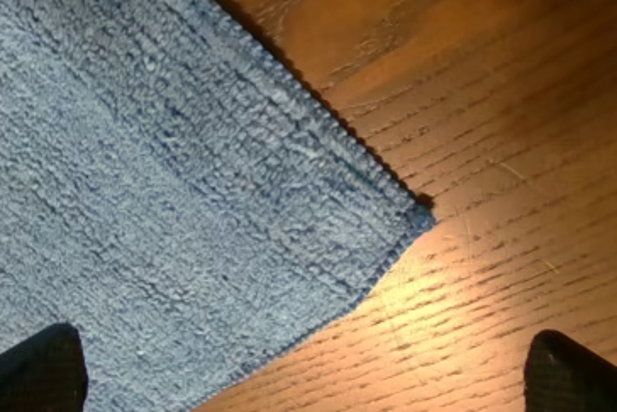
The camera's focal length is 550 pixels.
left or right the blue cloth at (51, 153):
Left
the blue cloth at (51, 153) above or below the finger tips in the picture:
Above
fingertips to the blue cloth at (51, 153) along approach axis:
62 millimetres
